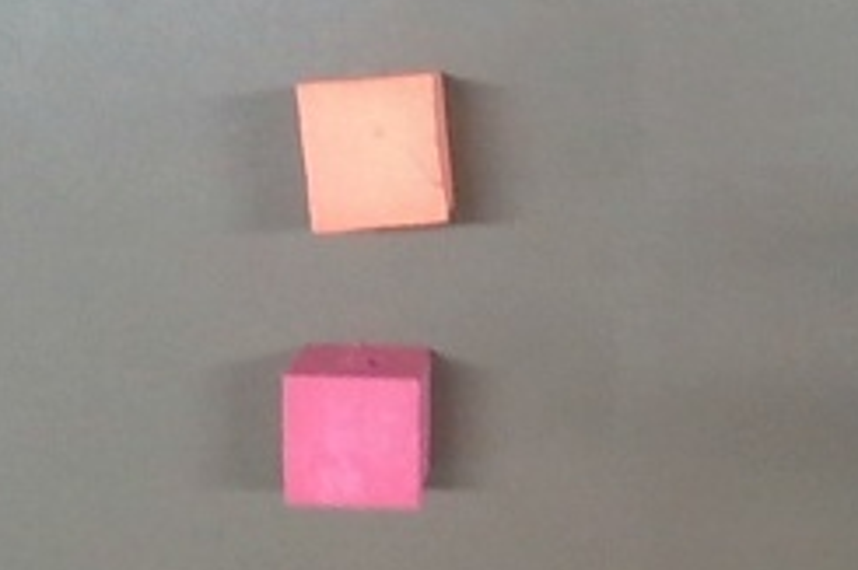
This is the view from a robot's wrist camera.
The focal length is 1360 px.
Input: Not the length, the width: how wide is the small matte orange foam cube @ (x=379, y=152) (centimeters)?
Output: 5.9 cm
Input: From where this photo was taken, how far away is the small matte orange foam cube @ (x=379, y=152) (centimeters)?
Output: 56.9 cm
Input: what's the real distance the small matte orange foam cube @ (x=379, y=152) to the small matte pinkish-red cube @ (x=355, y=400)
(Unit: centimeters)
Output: 10.9 cm
